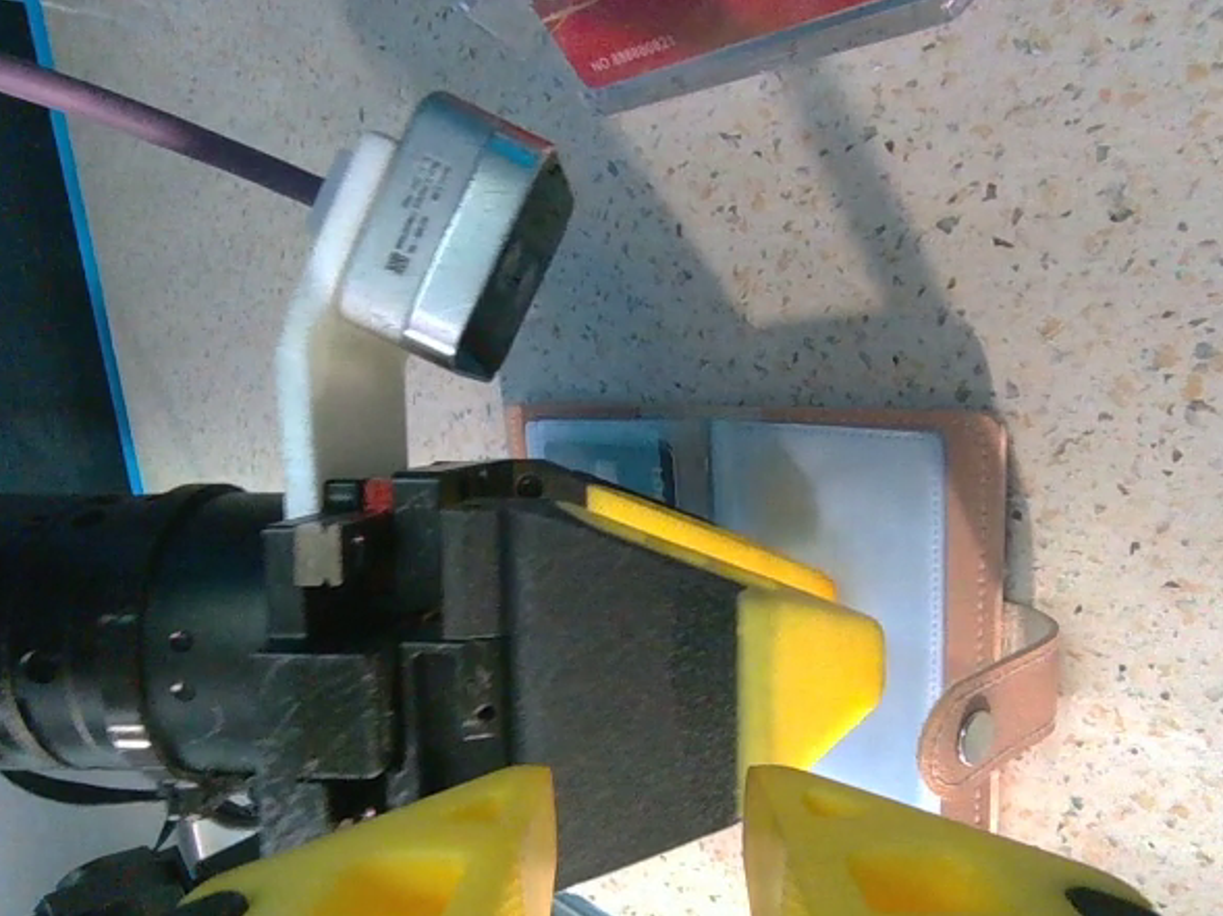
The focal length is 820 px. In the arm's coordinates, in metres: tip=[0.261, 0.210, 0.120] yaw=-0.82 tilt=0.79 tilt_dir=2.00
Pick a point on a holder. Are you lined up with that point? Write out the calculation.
Holder: at (841, 539)
Spot straight below the gripper: (995, 585)
Gap right in the picture ≈ -0.034 m
Gap up in the picture ≈ 0.003 m
Picture right, in the arm's axes = (cos(yaw), sin(yaw)) = (cos(-0.82), sin(-0.82)) = (0.682, -0.731)
Picture up, in the arm's axes = (-sin(yaw), cos(yaw)) = (0.731, 0.682)
Move = gap right · picture right + gap up · picture up = -0.034 · (0.682, -0.731) + 0.003 · (0.731, 0.682) = (-0.021, 0.027) m
New position = tip + move = (0.261, 0.210) + (-0.021, 0.027) = (0.240, 0.237) m
Distance to move = √((-0.021)² + 0.027²) = 0.034 m
Lined up (within 0.02 m)? 0.034 ≥ 0.02, so no
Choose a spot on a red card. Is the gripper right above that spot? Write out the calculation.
Red card: at (738, 36)
Spot straight below the gripper: (995, 585)
Gap right in the picture ≈ -0.066 m
Gap up in the picture ≈ 0.114 m
Picture right, in the arm's axes = (cos(yaw), sin(yaw)) = (cos(-0.82), sin(-0.82)) = (0.682, -0.731)
Picture up, in the arm's axes = (-sin(yaw), cos(yaw)) = (0.731, 0.682)
Move = gap right · picture right + gap up · picture up = -0.066 · (0.682, -0.731) + 0.114 · (0.731, 0.682) = (0.038, 0.126) m
New position = tip + move = (0.261, 0.210) + (0.038, 0.126) = (0.299, 0.336) m
Distance to move = √(0.038² + 0.126²) = 0.132 m
Lined up (within 0.02 m)? 0.132 ≥ 0.02, so no
